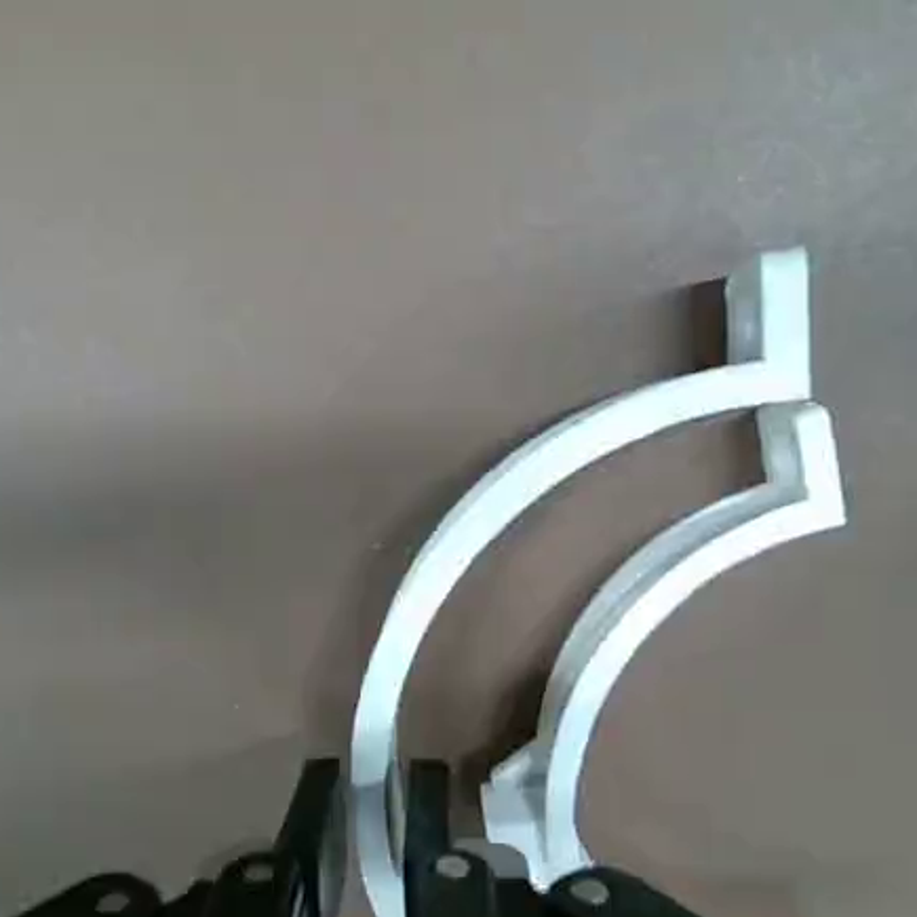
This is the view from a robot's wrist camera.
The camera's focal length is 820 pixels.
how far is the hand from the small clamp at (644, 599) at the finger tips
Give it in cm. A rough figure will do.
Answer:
6
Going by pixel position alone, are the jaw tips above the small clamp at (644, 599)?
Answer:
no
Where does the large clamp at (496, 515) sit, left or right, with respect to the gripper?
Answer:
right
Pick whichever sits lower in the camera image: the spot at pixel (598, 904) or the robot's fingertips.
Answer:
the spot at pixel (598, 904)
